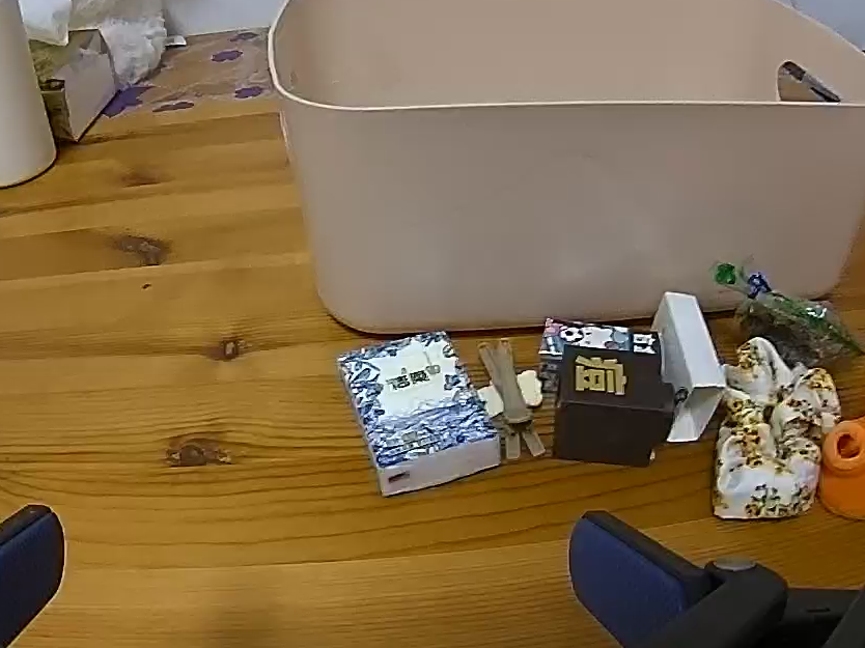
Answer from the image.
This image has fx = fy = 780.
Q1. To grab the blue-white tissue pack from the side while staying clear of the green packet @ [794, 317], approach from its left or right side, camera's view?
[A] left
[B] right
A1. A

Q2. If this image had been mistakenly mirrored left-to-right, on which side of the green packet @ [794, 317] would the blue-white tissue pack appear, right or left?
[A] right
[B] left
A2. A

